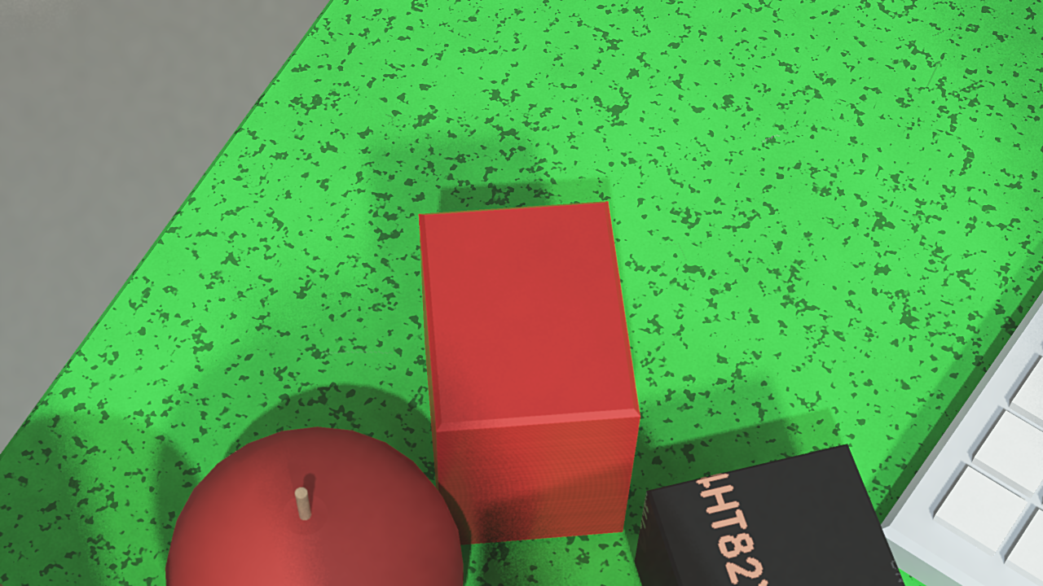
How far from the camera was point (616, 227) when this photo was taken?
1.636 feet

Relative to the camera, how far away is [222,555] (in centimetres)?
38.4

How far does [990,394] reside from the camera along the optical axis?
0.457 m

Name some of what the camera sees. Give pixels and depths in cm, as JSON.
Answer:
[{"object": "block", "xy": [528, 370], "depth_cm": 40.4}]

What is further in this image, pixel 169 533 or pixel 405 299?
pixel 405 299

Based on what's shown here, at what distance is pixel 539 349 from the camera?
40.7 centimetres

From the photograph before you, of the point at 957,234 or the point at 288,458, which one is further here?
the point at 957,234

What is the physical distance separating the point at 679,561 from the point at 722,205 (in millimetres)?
132

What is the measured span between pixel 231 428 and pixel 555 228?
102 millimetres

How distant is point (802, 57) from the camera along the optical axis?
1.746 feet

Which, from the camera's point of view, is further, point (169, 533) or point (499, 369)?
point (169, 533)

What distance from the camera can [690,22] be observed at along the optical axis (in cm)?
53.8

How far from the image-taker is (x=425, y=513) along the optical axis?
1.300ft

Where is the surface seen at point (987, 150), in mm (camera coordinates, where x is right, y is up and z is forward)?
(130, 40, 515)

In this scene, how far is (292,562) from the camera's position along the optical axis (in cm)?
38.0

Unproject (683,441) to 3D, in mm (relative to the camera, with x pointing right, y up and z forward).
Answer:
(41, -37, 464)

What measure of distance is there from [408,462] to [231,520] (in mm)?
43

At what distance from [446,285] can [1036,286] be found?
17.1 centimetres
